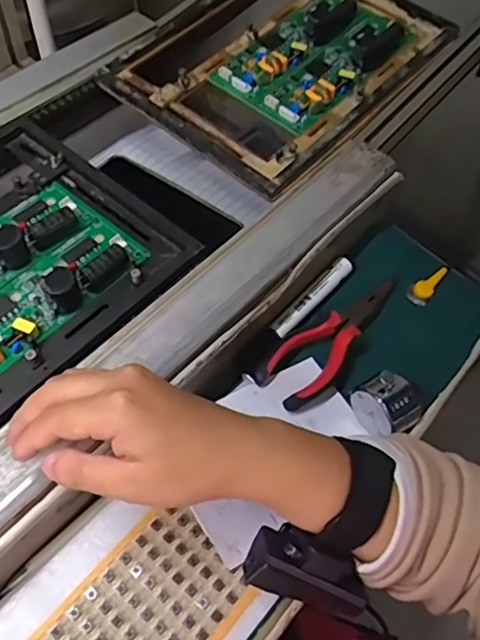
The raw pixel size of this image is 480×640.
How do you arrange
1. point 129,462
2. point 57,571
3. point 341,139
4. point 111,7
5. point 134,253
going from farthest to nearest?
point 111,7
point 341,139
point 134,253
point 57,571
point 129,462

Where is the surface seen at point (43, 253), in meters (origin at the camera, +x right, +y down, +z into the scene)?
(-0.150, -0.051, 0.463)

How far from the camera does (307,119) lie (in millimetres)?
571

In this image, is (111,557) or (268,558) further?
(111,557)

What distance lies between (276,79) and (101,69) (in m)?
0.17

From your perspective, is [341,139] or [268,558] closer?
[268,558]

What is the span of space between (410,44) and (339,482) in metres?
0.51

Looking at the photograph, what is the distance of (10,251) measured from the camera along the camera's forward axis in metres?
0.45

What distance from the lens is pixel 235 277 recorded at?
44.6 centimetres

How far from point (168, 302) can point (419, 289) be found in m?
0.24

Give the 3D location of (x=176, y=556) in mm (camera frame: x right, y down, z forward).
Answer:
(-41, 152, 390)

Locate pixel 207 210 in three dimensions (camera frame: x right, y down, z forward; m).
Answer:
(-0.033, -0.109, 0.608)

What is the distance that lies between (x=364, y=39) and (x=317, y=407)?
399mm

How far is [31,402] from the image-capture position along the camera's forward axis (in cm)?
32.4

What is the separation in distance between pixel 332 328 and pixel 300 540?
18.9cm

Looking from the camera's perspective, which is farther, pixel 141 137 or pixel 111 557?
pixel 141 137

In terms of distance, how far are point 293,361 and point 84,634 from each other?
24.1 centimetres

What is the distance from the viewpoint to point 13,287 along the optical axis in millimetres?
445

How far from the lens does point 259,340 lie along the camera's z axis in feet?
1.58

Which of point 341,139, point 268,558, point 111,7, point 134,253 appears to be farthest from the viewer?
point 111,7

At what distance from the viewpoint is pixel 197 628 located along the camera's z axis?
37.0 centimetres

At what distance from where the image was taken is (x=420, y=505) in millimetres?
351

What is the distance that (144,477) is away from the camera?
0.980ft
